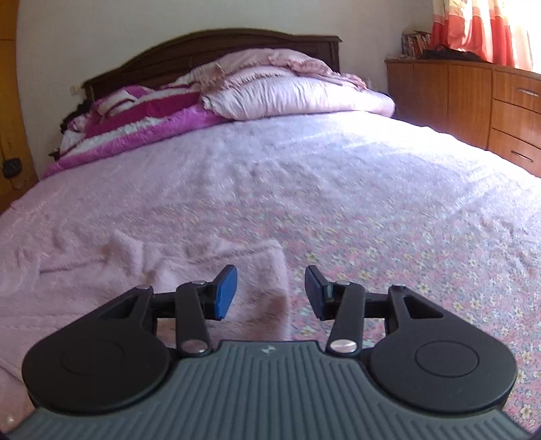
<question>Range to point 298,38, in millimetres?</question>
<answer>The depth is 1653 mm.</answer>
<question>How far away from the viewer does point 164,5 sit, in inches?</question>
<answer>It's roughly 54.1 in from the lens.</answer>
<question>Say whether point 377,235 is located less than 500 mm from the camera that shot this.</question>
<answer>Yes</answer>
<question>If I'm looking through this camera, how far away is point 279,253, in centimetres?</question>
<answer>That's 21.0 cm.</answer>
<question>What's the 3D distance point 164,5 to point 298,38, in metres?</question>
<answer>1.135 m or so.</answer>
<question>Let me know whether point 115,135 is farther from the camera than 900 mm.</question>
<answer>Yes</answer>
